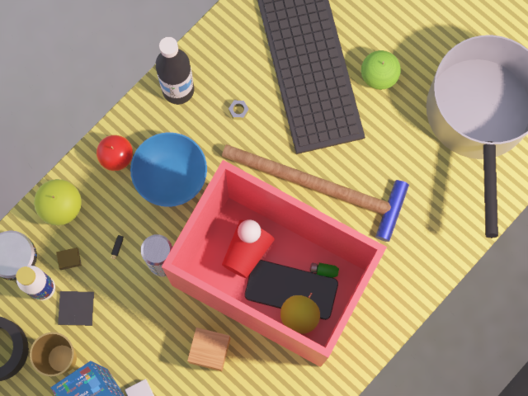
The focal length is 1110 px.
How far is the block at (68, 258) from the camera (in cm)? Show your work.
Actual size ≈ 3.8 cm
Opposite edges: (58, 260), (79, 256)
Size in the image = sqrt((79 - 58)^2 + (260 - 256)^2) = 21 px
Distance from the camera = focal length * actual size / size in the image = 1110 * 3.8 / 21 = 200.9 cm
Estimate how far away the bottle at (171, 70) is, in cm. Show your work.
Actual size ≈ 5.7 cm
Opposite edges: (157, 73), (190, 67)
Size in the image = sqrt((190 - 157)^2 + (73 - 67)^2) = 34 px
Distance from the camera = focal length * actual size / size in the image = 1110 * 5.7 / 34 = 186.1 cm
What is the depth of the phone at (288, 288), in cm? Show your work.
Actual size ≈ 15.6 cm
Opposite edges: (248, 278), (334, 300)
Size in the image = sqrt((334 - 248)^2 + (300 - 278)^2) = 89 px
Distance from the camera = focal length * actual size / size in the image = 1110 * 15.6 / 89 = 194.6 cm
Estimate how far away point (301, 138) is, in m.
2.018
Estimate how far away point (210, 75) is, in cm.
206.1
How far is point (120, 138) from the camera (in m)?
1.982
